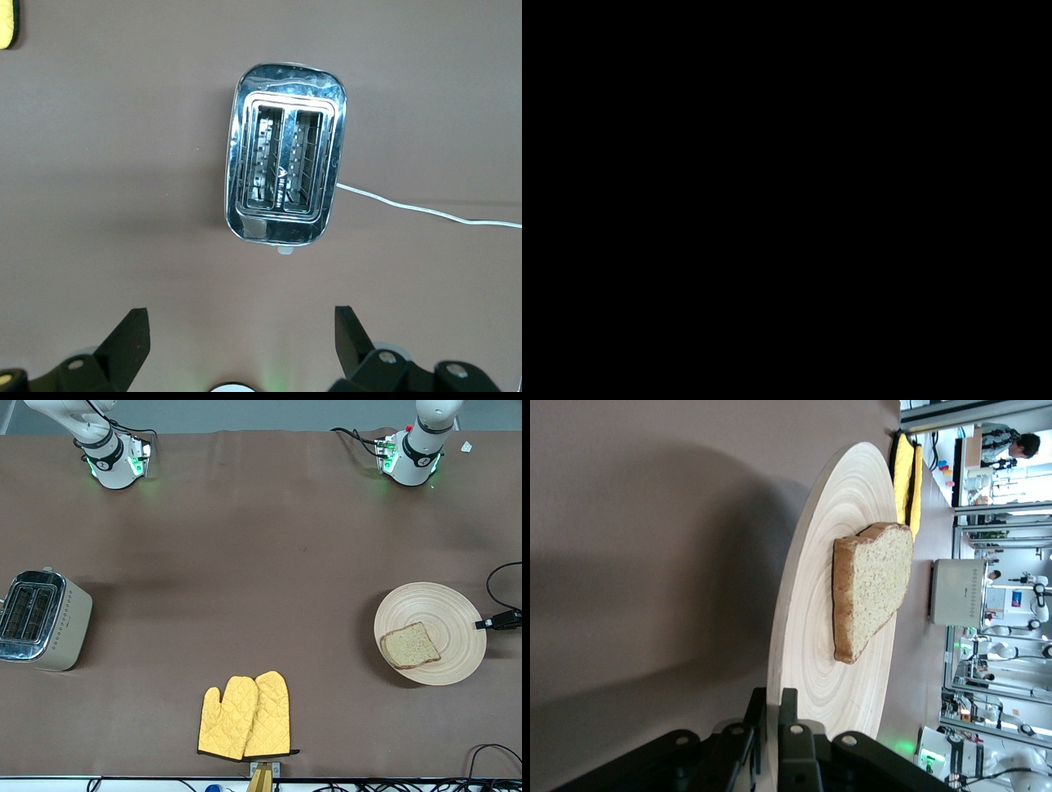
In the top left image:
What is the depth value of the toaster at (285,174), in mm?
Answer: approx. 439 mm
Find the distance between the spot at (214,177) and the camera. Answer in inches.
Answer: approx. 24.1 in
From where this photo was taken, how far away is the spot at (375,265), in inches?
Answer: approx. 26.0 in
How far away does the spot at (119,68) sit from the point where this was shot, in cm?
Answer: approx. 56.5 cm
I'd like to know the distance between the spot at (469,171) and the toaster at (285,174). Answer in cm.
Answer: approx. 42.1 cm
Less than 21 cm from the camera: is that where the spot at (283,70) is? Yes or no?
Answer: no
